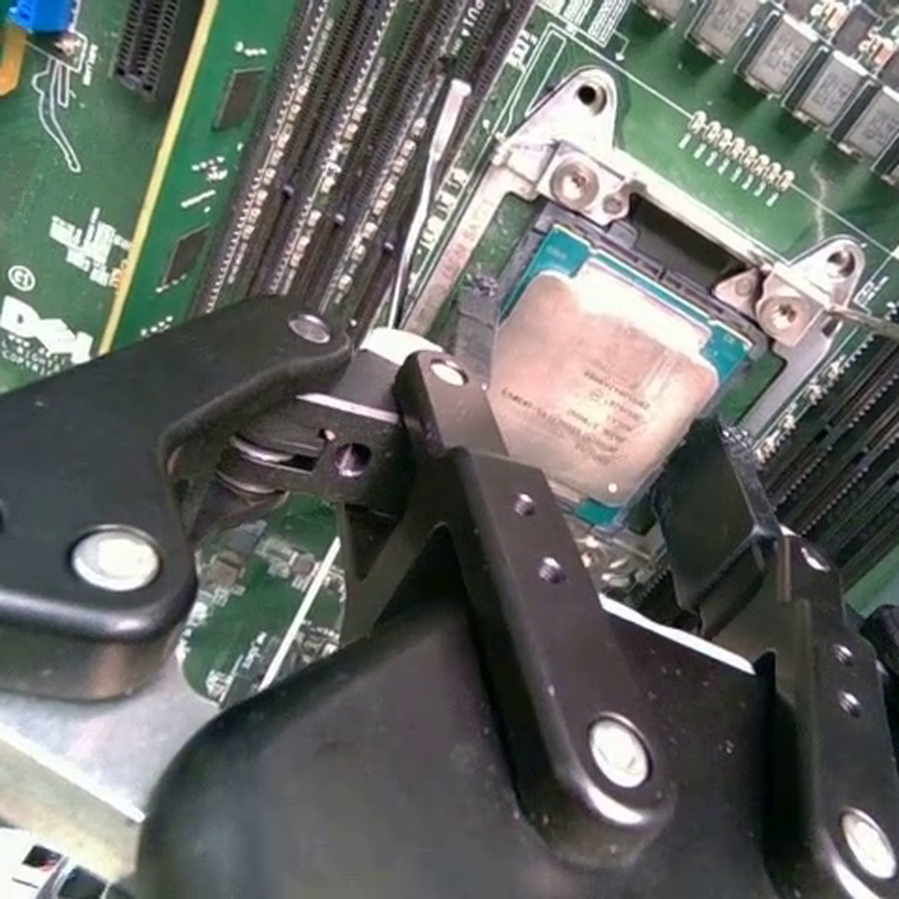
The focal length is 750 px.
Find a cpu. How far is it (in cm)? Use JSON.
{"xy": [605, 366], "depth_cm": 14.5}
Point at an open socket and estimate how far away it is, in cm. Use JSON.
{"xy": [662, 223], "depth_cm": 13.8}
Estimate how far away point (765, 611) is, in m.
0.11
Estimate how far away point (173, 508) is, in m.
0.07
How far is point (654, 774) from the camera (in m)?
0.06
